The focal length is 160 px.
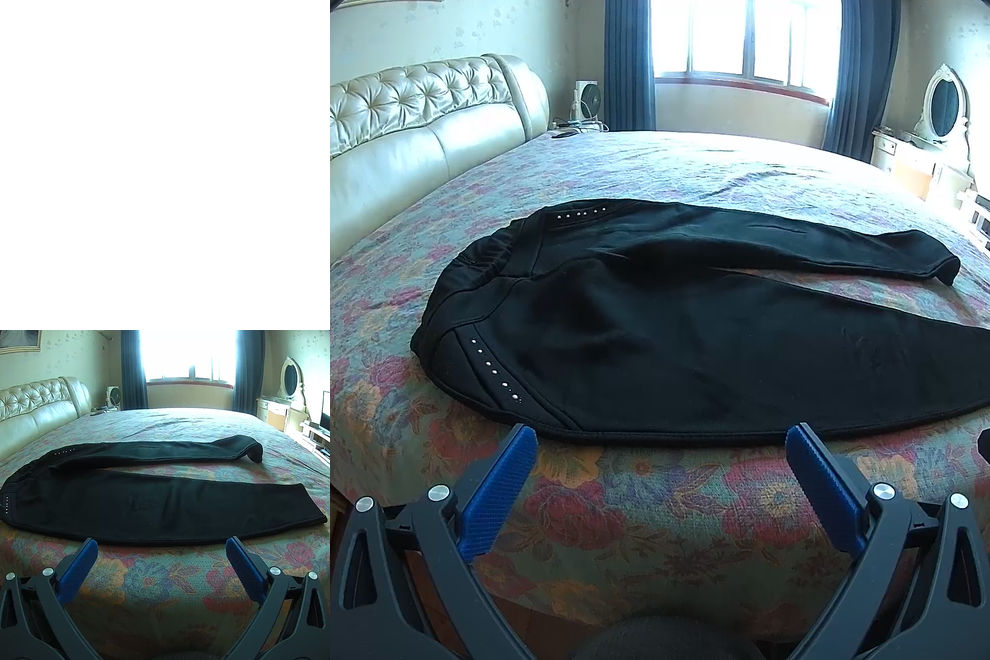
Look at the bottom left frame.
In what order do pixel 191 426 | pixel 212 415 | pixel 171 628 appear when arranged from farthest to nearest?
pixel 212 415
pixel 191 426
pixel 171 628

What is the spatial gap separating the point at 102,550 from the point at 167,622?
11.8 cm

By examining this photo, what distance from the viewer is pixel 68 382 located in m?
1.154

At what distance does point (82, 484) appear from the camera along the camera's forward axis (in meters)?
0.293

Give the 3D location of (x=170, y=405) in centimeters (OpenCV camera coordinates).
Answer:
(11.2, -182.7, 283.9)

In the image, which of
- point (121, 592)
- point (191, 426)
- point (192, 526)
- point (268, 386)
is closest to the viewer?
point (121, 592)

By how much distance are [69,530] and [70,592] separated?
0.563 ft

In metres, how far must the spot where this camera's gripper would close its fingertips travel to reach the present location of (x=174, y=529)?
0.082

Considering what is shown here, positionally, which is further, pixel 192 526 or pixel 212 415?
pixel 212 415

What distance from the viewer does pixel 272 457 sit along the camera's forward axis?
40.7 cm

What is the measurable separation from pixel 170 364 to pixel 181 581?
11.745ft

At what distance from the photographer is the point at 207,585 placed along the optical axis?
0.143m

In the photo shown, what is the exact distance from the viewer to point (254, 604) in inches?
4.61

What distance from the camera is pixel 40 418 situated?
2.910 feet

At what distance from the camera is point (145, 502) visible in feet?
0.841

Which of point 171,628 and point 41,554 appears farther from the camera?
point 41,554

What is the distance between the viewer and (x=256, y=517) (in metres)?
0.216

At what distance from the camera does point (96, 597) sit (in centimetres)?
13.3

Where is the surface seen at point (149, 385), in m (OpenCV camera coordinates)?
(-0.301, -2.249, 2.617)

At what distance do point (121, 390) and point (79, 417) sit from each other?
1697 millimetres

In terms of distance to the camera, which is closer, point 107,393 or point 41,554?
point 41,554

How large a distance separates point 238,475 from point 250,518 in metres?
0.132

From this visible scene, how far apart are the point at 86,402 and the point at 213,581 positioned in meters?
2.065

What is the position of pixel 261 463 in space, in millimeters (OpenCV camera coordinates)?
(271, -86, 370)

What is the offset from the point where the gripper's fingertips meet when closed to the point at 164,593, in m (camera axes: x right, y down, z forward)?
(0.001, 0.066, 0.009)

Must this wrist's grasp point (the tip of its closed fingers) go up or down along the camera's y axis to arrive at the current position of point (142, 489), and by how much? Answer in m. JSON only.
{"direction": "up", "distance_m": 0.046}

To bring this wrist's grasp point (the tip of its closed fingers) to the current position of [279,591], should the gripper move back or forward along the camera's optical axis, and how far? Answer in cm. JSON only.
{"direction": "back", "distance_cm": 8.3}
